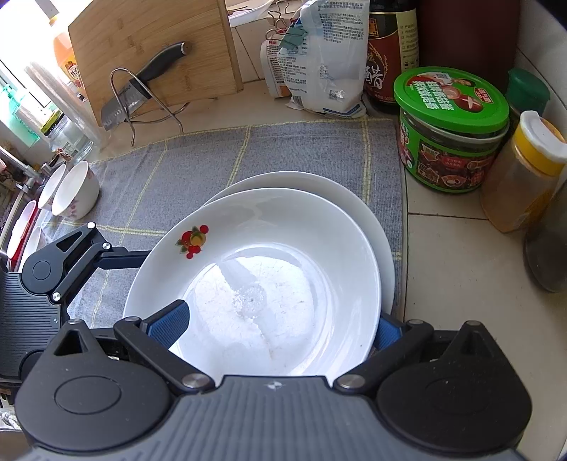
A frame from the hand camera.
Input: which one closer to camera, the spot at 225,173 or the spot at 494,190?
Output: The spot at 494,190.
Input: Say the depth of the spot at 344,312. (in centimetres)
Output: ~13.2 cm.
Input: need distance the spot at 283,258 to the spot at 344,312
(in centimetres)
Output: ~5.7 cm.
